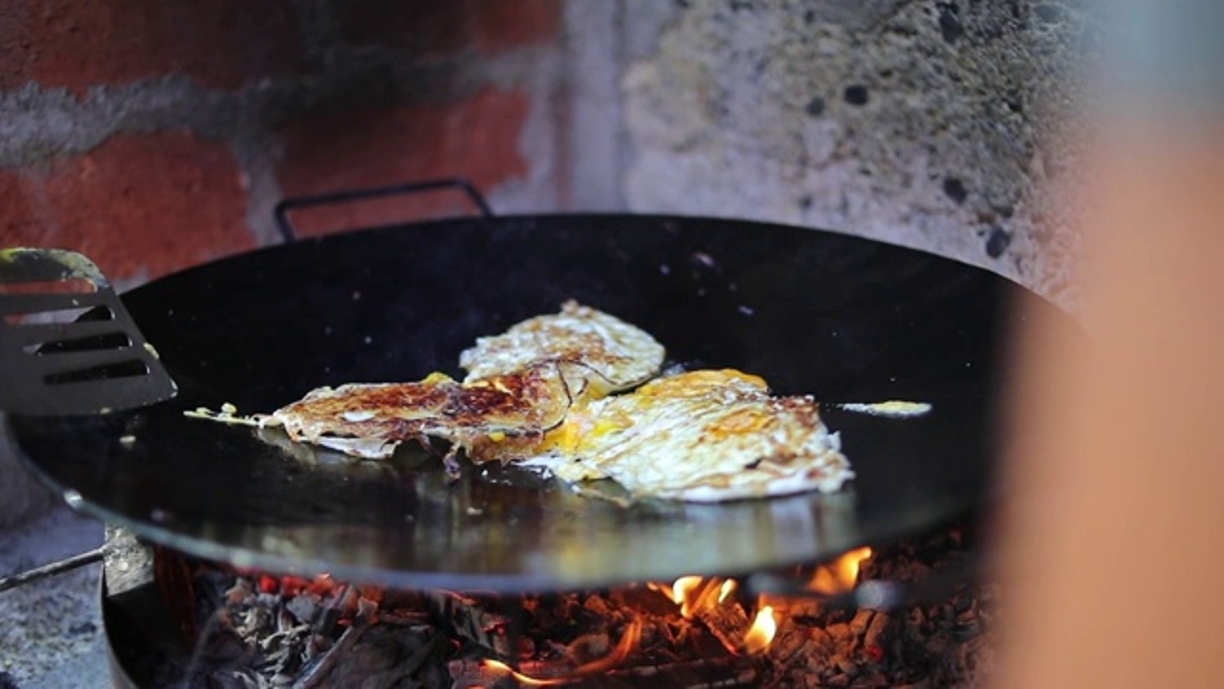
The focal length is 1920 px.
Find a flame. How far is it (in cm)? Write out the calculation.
Pixel: (697, 592)
Opposite edges: (653, 588), (733, 590)
Span in the image = sqrt((733 - 653)^2 + (590 - 588)^2) = 80 px
True span ≈ 3.5 cm
Distance = focal length * true span / span in the image = 1920 * 3.5 / 80 = 84.0 cm
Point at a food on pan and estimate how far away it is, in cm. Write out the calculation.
Pixel: (584, 418)
Opposite edges: (199, 412), (836, 435)
Span in the image = sqrt((836 - 199)^2 + (435 - 412)^2) = 637 px
True span ≈ 26.5 cm
Distance = focal length * true span / span in the image = 1920 * 26.5 / 637 = 79.9 cm
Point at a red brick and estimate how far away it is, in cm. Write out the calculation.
Pixel: (402, 157)
Opposite edges: (280, 180), (521, 131)
Span in the image = sqrt((521 - 280)^2 + (180 - 131)^2) = 246 px
True span ≈ 15.0 cm
Distance = focal length * true span / span in the image = 1920 * 15.0 / 246 = 117.1 cm
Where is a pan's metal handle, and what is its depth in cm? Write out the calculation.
Pixel: (373, 194)
Opposite edges: (272, 211), (479, 190)
Span in the image = sqrt((479 - 272)^2 + (211 - 190)^2) = 208 px
True span ≈ 11.3 cm
Distance = focal length * true span / span in the image = 1920 * 11.3 / 208 = 104.3 cm
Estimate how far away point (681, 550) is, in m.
0.687
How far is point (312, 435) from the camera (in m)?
0.787
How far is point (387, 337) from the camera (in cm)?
90.9
